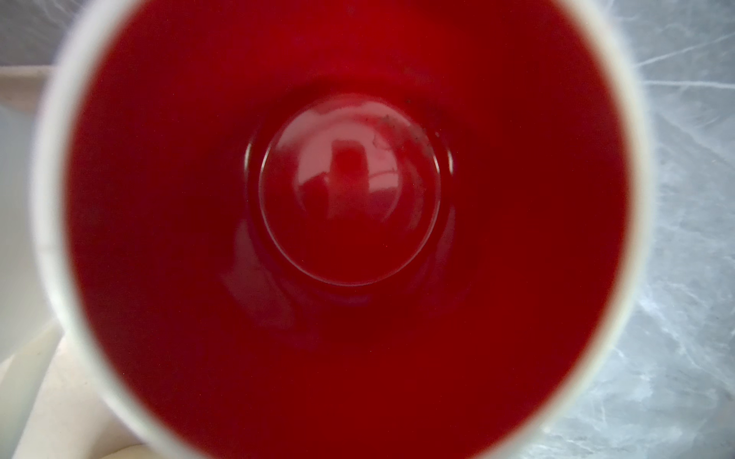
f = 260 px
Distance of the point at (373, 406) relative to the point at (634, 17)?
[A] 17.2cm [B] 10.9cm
[A]
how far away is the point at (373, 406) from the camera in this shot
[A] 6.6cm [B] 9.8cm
[A]
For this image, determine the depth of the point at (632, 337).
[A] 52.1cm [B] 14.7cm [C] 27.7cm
[B]
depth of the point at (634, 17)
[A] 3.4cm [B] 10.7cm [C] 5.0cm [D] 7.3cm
[B]
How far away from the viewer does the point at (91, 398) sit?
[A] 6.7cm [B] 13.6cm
[B]
